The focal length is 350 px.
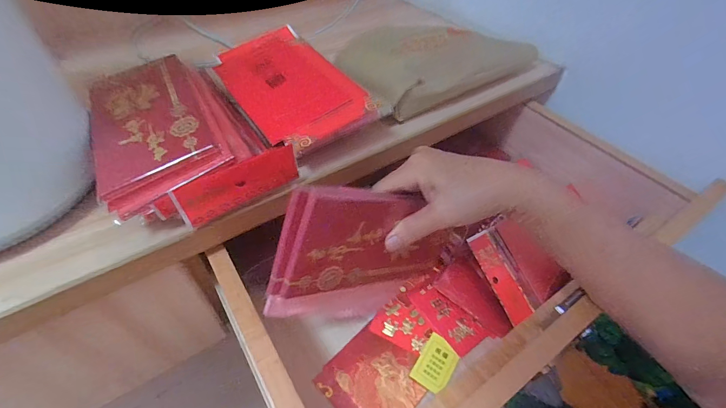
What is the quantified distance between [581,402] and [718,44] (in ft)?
2.160

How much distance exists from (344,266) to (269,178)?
99mm

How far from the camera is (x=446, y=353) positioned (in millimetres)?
368

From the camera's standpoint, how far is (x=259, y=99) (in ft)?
1.160

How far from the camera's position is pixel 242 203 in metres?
0.298

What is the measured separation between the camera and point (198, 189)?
0.874 ft

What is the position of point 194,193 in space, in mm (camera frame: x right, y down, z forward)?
(-129, -8, 266)

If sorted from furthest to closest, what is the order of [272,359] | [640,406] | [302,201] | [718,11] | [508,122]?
[640,406], [508,122], [718,11], [272,359], [302,201]

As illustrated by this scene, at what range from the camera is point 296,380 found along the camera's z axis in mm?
346

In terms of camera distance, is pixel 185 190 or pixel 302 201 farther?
pixel 185 190

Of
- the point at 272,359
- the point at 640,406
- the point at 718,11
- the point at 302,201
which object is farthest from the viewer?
the point at 640,406

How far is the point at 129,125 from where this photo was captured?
11.55 inches

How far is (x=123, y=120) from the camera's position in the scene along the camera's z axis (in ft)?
0.983

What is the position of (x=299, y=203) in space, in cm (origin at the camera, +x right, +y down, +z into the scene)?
(-4.2, 0.0, 23.3)

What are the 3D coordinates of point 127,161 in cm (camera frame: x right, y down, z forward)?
(-18.0, -3.2, 26.6)

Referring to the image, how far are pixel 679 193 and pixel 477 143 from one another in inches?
10.08

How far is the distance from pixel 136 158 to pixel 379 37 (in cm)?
31.7

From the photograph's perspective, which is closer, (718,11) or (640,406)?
(718,11)

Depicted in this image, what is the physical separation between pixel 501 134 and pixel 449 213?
318 mm

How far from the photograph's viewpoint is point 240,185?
0.285 meters

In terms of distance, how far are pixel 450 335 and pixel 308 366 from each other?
154mm

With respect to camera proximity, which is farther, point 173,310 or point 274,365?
point 173,310

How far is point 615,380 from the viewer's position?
0.607 m
